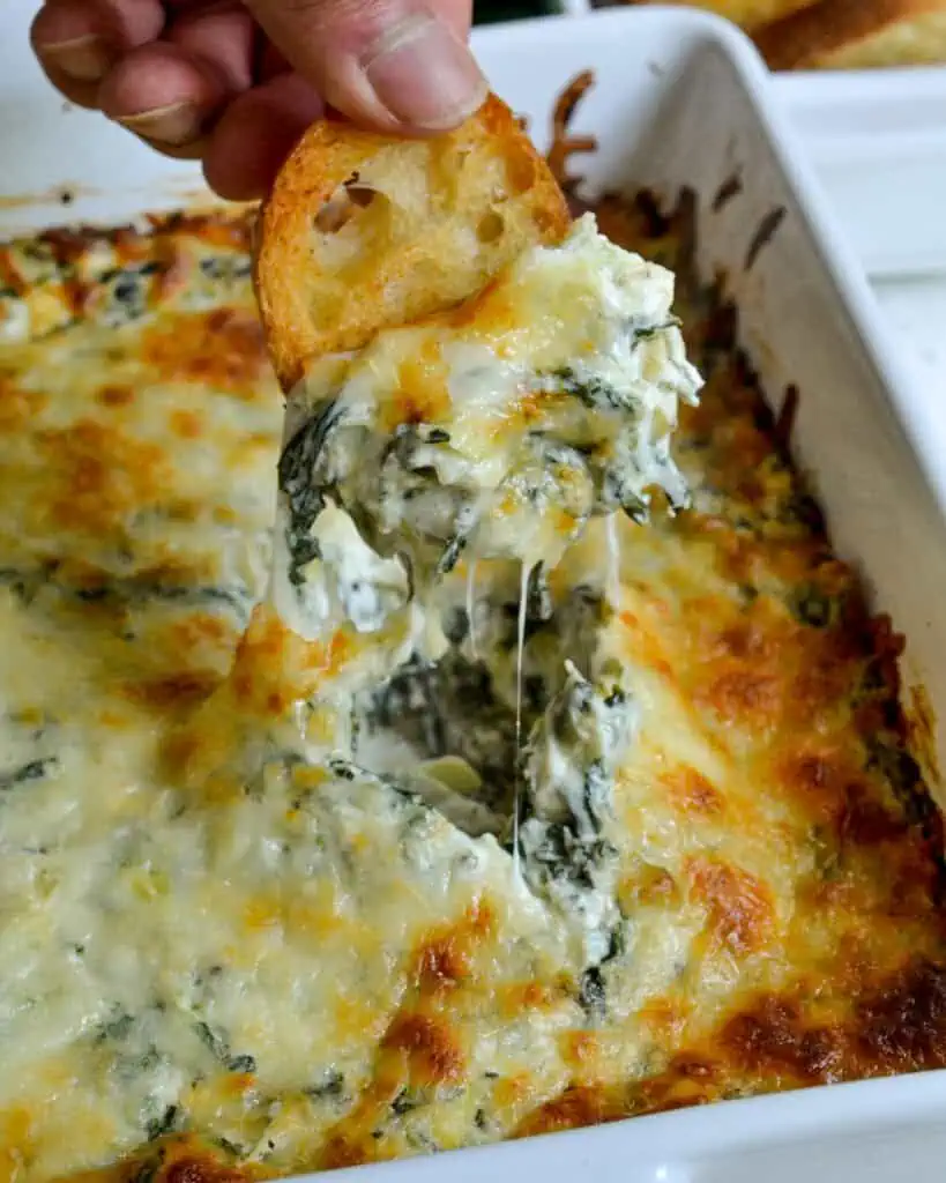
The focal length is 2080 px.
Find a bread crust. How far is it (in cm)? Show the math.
Pixel: (394, 230)
Opposite edges: (257, 296), (541, 156)
Span in the image = sqrt((541 - 257)**2 + (296 - 156)**2) = 317 px
Actual span ~ 4.3 cm
Distance from the camera = focal length * actual span / span in the image = 2080 * 4.3 / 317 = 28.2 cm
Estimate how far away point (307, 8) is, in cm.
26.3
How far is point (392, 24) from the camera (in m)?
0.265
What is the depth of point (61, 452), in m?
0.327
